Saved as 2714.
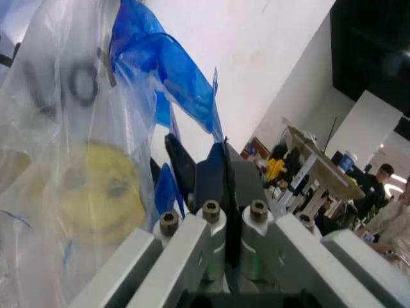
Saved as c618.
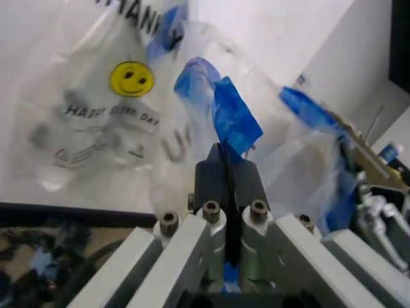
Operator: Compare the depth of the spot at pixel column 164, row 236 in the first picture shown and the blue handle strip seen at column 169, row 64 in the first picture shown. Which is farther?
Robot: blue handle strip seen at column 169, row 64 in the first picture shown
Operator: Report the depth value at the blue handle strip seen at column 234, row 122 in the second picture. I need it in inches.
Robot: 5.2
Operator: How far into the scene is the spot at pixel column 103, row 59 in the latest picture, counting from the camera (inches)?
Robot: 12.3
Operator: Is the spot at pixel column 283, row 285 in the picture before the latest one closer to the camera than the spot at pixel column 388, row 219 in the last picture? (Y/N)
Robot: Y
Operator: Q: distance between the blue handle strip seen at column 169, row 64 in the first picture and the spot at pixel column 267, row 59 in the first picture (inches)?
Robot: 17.3
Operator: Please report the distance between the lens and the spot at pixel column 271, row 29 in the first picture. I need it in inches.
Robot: 18.1
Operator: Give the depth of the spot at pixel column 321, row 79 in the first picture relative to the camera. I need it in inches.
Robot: 189.7
